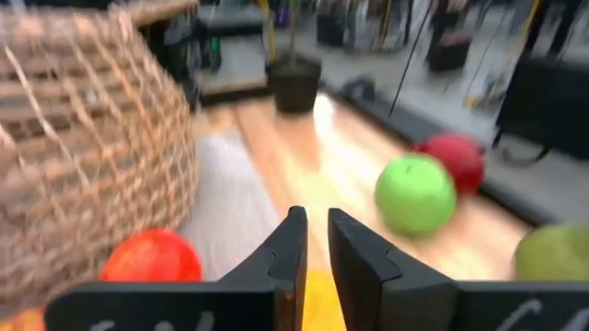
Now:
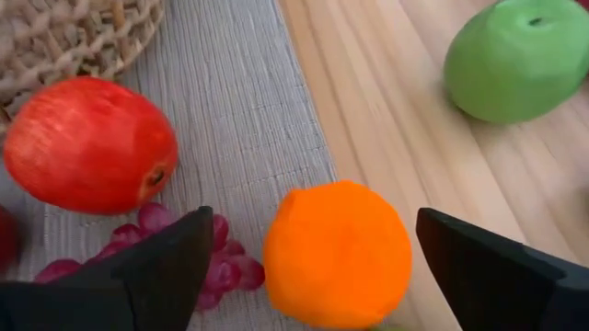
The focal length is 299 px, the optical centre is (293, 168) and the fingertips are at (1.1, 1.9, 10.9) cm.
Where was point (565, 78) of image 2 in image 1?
[437, 196]
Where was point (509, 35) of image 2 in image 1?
[398, 178]
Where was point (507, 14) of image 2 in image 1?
[394, 170]
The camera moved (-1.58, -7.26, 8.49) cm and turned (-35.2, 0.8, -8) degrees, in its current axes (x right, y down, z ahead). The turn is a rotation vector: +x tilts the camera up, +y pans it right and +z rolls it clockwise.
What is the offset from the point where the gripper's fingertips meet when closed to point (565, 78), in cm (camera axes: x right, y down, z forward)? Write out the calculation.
Same point in image 1: (437, 196)
Lens distortion: small
With the camera's turn undone = (437, 196) rotated by (35.2, -0.8, 8) degrees = (457, 22)
Disparity in x = 457 - 565 = -108 px
Pixels from centre = 457 - 293 = 164 px
Depth = (focal length · move right - pixels from centre · move ahead) / disparity = (299 · (-1.58) - 164 · 8.49) / (-108) = (-472.42 - 1392.36) / (-108) = -1864.78 / (-108) = 17.3 cm
Right of the camera ≈ 16.0 cm
Down from the camera ≈ -5.2 cm
Offset = (right, down, depth) - fingertips = (16.0, -5.2, 17.3) - (1.1, 1.9, 10.9) = (14.9, -7.1, 6.4) cm
Would the fingertips close on that exact spot? no
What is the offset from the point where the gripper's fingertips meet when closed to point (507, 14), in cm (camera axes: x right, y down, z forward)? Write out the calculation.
Same point in image 1: (394, 170)
Lens distortion: small
With the camera's turn undone = (394, 170) rotated by (35.2, -0.8, 8) degrees = (422, -20)
Disparity in x = 422 - 507 = -85 px
Pixels from centre = 422 - 293 = 129 px
Depth = (focal length · move right - pixels from centre · move ahead) / disparity = (299 · (-1.58) - 129 · 8.49) / (-85) = (-472.42 - 1095.21) / (-85) = -1567.63 / (-85) = 18.4 cm
Right of the camera ≈ 13.4 cm
Down from the camera ≈ -9.6 cm
Offset = (right, down, depth) - fingertips = (13.4, -9.6, 18.4) - (1.1, 1.9, 10.9) = (12.3, -11.5, 7.5) cm
Would the fingertips close on that exact spot? no
